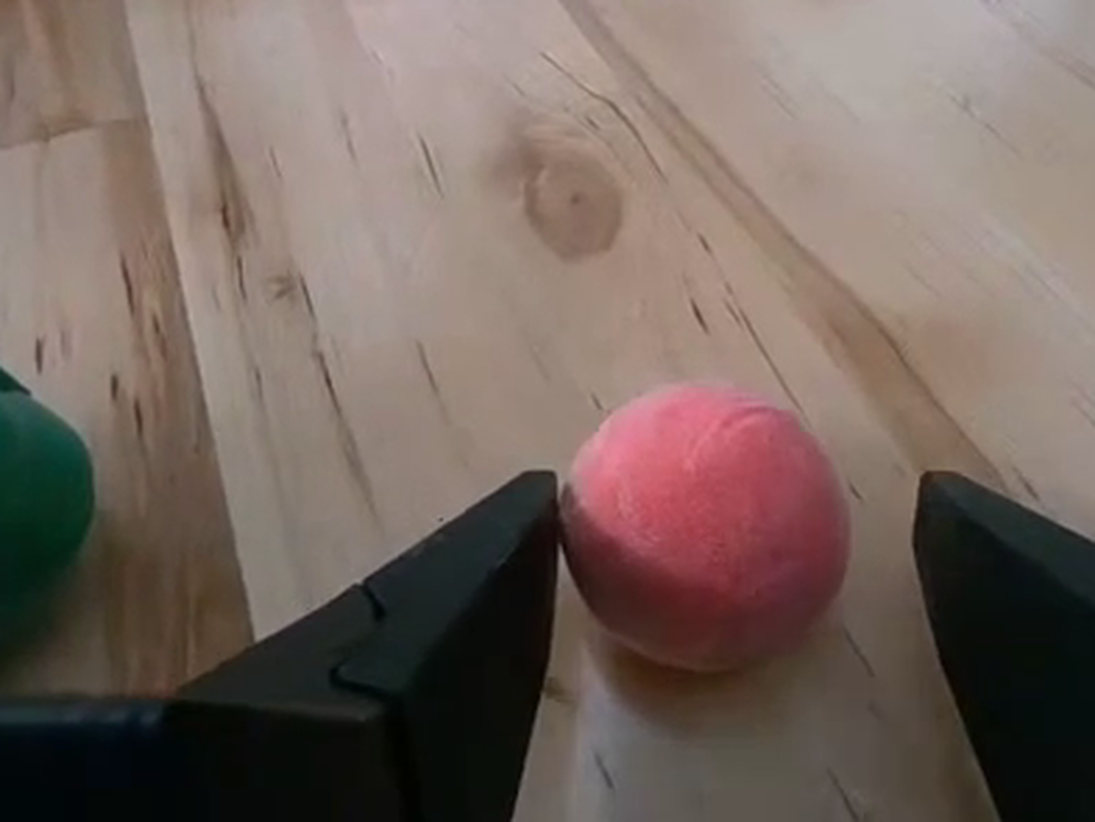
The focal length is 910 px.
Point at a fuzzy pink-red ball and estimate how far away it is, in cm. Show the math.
Pixel: (706, 502)
Edges: (580, 589), (830, 464)
Size in pixels = √((830 − 580)² + (589 − 464)²) = 280 px
Physical size ≈ 3.0 cm
Depth = focal length × physical size ÷ size in pixels = 910 × 3.0 ÷ 280 = 9.8 cm
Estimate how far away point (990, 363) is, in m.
0.139
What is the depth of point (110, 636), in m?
0.109
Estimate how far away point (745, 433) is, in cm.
9.5
